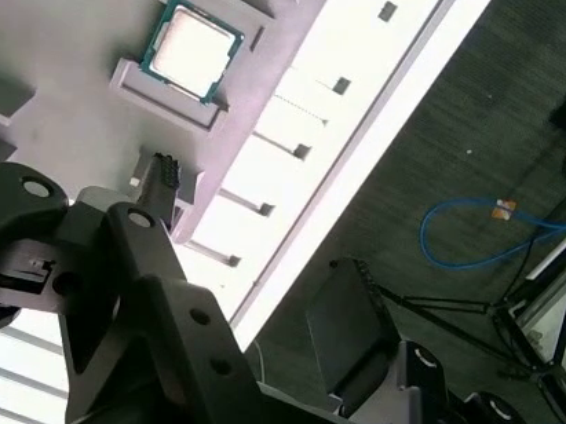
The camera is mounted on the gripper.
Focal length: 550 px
The true width of the small square silvery cpu seen at (x=193, y=47) is four centimetres.
From the look of it, the small square silvery cpu seen at (x=193, y=47) is twenty-five centimetres from the camera.
